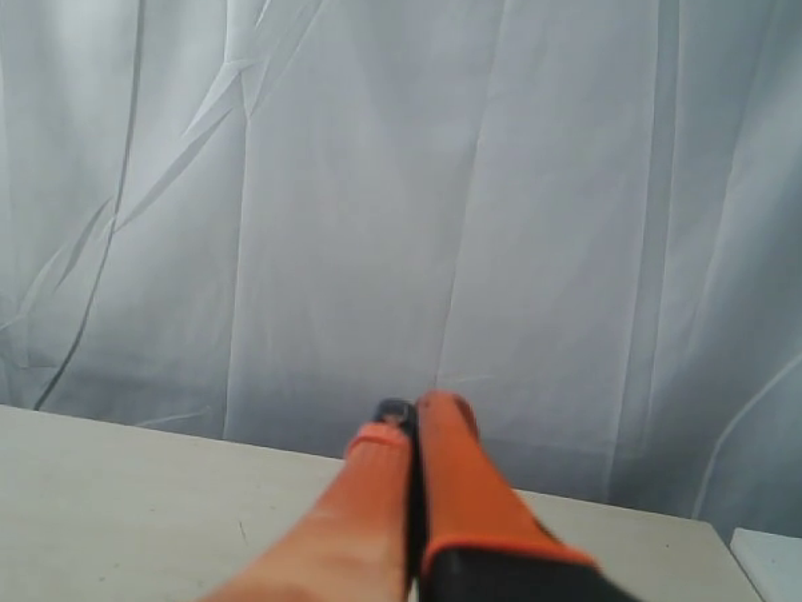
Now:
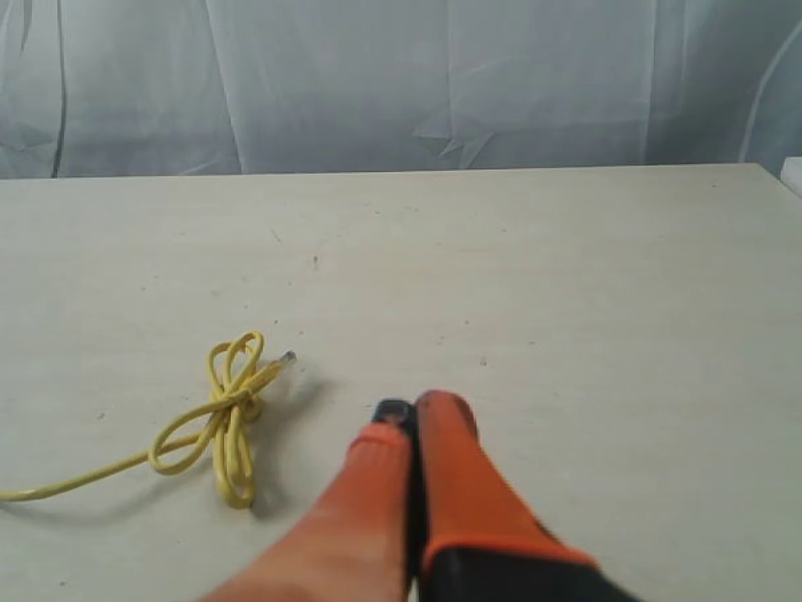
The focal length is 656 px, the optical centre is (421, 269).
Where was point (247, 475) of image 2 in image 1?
out of view
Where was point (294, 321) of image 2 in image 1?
out of view
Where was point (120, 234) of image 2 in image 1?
[92, 498]
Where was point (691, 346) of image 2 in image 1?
out of view
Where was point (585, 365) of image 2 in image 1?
out of view
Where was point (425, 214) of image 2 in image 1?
hidden
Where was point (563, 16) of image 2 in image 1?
[545, 353]
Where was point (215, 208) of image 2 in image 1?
[190, 481]
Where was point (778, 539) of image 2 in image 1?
out of view
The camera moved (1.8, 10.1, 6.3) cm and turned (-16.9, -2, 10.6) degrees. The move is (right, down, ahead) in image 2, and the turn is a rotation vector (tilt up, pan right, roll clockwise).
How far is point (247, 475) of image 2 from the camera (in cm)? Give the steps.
Same point in image 1: out of view, so can't triangulate
Depth by eye ~ 32.2 cm
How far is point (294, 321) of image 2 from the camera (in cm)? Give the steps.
Same point in image 1: out of view, so can't triangulate
Depth by eye ~ 46.4 cm
